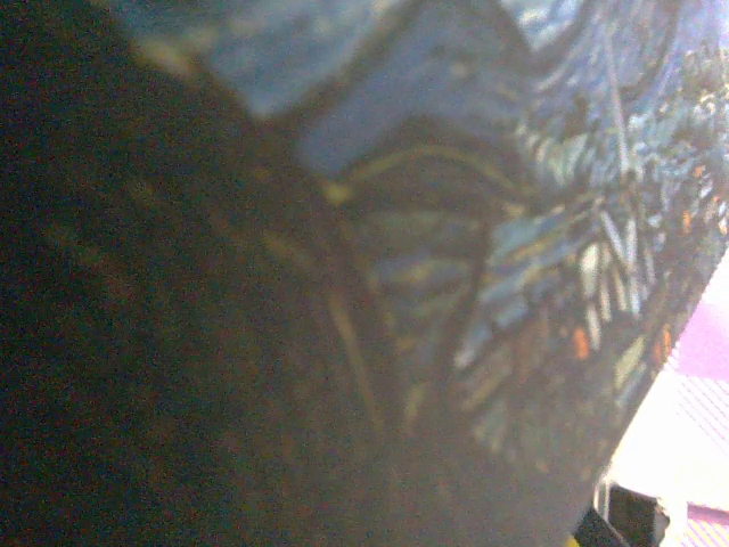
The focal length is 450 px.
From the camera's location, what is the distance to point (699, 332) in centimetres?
51.7

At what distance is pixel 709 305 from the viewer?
51.6cm

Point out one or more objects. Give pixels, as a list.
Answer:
- painted box [546,227]

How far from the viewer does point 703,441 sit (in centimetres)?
49.9

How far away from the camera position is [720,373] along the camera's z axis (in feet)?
1.65
